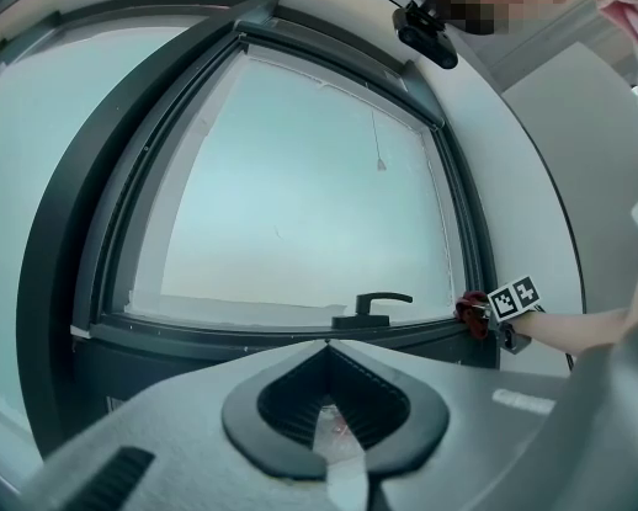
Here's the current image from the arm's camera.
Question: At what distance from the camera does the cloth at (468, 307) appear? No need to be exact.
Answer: 397mm

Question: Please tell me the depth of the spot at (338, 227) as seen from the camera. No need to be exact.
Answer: 379mm

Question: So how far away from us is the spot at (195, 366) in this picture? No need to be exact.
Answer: 175mm

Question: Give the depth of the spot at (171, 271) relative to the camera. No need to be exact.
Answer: 243mm

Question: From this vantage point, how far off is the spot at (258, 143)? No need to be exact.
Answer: 349mm

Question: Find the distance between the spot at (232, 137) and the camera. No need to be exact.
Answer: 328mm

